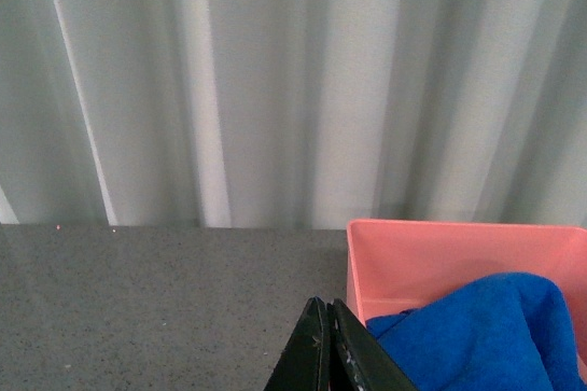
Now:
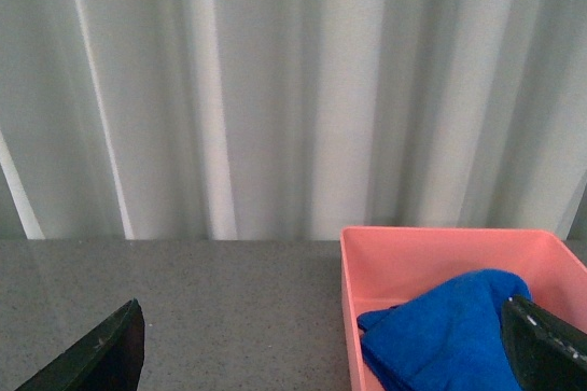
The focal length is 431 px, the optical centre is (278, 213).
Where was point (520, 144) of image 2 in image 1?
[548, 127]
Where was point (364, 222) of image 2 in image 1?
[372, 211]
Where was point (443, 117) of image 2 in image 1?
[465, 95]
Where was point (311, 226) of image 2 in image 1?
[313, 213]
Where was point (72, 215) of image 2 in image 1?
[50, 198]
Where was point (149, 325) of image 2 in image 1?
[129, 327]
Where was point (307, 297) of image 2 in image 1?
[307, 296]
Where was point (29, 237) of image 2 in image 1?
[2, 221]
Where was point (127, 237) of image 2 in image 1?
[110, 223]
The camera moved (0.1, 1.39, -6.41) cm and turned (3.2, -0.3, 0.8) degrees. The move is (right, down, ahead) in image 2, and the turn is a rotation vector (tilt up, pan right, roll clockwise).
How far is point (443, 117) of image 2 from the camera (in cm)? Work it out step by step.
In image 1: (465, 95)
Lens distortion: small
Without the rotation = (465, 95) rotated by (-3.2, 0.3, -0.8) degrees = (464, 118)
Parallax in x = 464 − 443 = 21 px
Pixels from centre = 464 − 278 = 186 px
Depth = (focal length × move right − pixels from centre × move ahead) / parallax = (431 × 0.1 − 186 × (-6.41)) / 21 = (43.1 − (-1192.26)) / 21 = 1235.36 / 21 = 58.8 cm
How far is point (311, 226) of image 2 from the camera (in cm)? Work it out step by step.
In image 1: (313, 213)
Lens distortion: small
Without the rotation = (313, 213) rotated by (-3.2, 0.3, -0.8) degrees = (315, 237)
Parallax in y = 237 − 226 = 11 px
Pixels from centre = 237 − 213 = 24 px
Depth = (focal length × move down − pixels from centre × move ahead) / parallax = (431 × 1.39 − 24 × (-6.41)) / 11 = (599.09 − (-153.84)) / 11 = 752.93 / 11 = 68.4 cm
